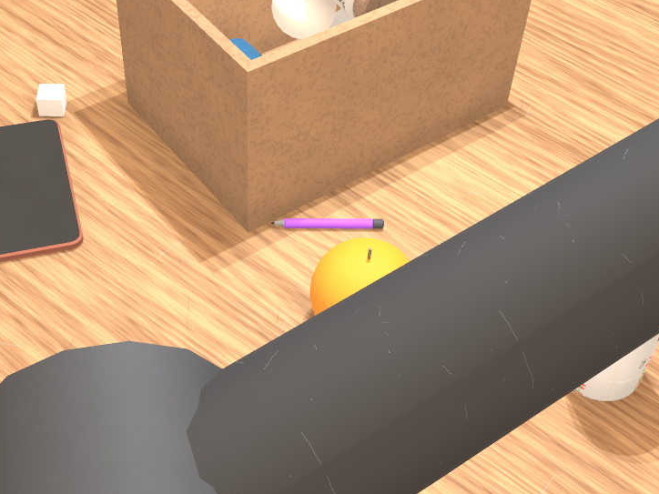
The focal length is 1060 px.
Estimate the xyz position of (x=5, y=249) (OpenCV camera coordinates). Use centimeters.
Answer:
(-25.9, 0.2, 84.9)

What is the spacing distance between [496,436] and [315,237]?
0.65 metres

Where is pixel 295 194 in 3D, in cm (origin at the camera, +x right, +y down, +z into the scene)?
(-2.9, -4.5, 89.4)

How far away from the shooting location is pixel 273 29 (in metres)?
1.03

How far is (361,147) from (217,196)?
0.429ft

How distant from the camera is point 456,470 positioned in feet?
2.44

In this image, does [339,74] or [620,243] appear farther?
[339,74]

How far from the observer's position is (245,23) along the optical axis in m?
1.00

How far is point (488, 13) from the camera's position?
0.90 meters

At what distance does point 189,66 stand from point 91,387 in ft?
2.12

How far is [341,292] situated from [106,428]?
554 mm

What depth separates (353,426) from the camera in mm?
221

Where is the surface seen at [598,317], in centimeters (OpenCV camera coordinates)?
(6.2, 1.6, 24.3)

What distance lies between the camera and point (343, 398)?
0.22 meters

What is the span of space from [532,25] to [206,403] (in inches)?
37.49

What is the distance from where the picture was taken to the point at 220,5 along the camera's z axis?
3.182 ft

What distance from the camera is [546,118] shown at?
3.306 feet

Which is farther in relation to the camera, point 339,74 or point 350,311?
point 339,74

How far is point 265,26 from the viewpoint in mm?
1024

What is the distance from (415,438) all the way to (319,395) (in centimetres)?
2.3
